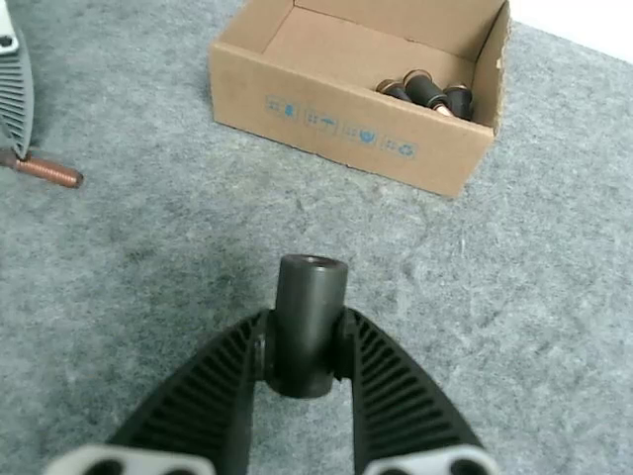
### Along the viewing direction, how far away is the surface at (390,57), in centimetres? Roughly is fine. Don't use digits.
Thirty-three centimetres

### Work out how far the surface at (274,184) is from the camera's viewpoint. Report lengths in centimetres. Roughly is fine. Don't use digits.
Twenty-five centimetres

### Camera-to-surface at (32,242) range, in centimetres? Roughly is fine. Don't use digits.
Twenty-one centimetres

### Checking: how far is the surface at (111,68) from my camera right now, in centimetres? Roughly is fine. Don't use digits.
Twenty-eight centimetres

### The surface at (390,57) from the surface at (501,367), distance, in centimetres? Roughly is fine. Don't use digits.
Twenty-three centimetres

